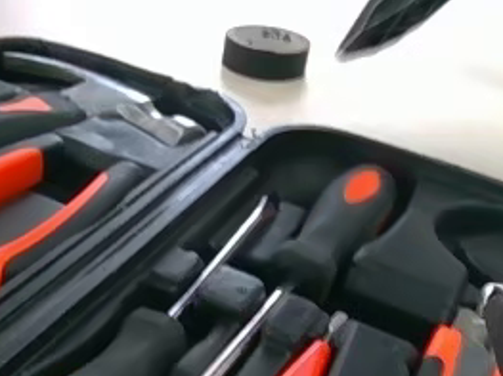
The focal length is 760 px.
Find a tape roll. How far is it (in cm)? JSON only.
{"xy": [266, 50], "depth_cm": 38.8}
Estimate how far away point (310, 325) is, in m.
0.217
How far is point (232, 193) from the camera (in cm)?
27.6
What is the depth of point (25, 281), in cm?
21.0
